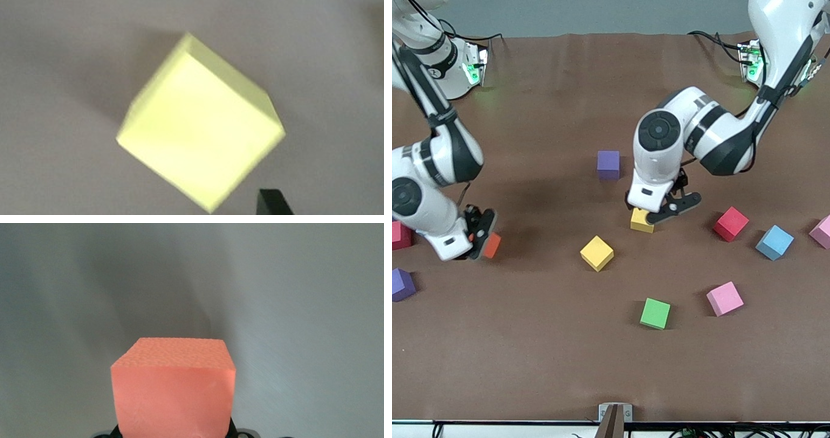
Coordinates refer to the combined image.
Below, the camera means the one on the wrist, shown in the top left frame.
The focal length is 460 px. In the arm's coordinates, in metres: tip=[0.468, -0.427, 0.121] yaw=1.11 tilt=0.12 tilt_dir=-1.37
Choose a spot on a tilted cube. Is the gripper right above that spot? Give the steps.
Tilted cube: at (200, 123)
Spot straight below the gripper: (143, 144)
Offset right in the picture ≈ 0.029 m
Offset up in the picture ≈ 0.012 m
Picture right, in the arm's axes = (cos(yaw), sin(yaw)) = (cos(1.11), sin(1.11)) = (0.445, 0.896)
Picture up, in the arm's axes = (-sin(yaw), cos(yaw)) = (-0.896, 0.445)
Move = offset right × picture right + offset up × picture up = 0.029 × (0.445, 0.896) + 0.012 × (-0.896, 0.445) = (0.002, 0.031) m
Target = tip + move = (0.468, -0.427) + (0.002, 0.031) = (0.470, -0.396) m
Distance to move = √(0.002² + 0.031²) = 0.031 m
Lined up (within 0.02 m)? 0.031 ≥ 0.02, so no
